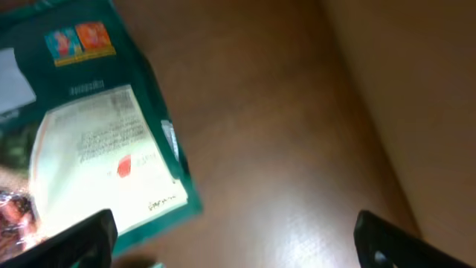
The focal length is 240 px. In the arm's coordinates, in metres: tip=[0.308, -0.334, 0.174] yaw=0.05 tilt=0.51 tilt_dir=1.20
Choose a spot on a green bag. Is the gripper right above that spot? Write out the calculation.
Green bag: pixel (88, 141)
Where the gripper would land: (199, 170)
Offset right in the picture ≈ -0.093 m
Offset up in the picture ≈ 0.032 m
Picture right, in the arm's axes = (cos(yaw), sin(yaw)) = (cos(0.05), sin(0.05)) = (0.999, 0.050)
Picture up, in the arm's axes = (-sin(yaw), cos(yaw)) = (-0.050, 0.999)
Move = offset right · picture right + offset up · picture up = -0.093 · (0.999, 0.050) + 0.032 · (-0.050, 0.999) = (-0.095, 0.027) m
New position = tip + move = (0.308, -0.334) + (-0.095, 0.027) = (0.213, -0.307) m
Distance to move = √((-0.095)² + 0.027²) = 0.099 m
Lined up (within 0.02 m)? 0.099 ≥ 0.02, so no
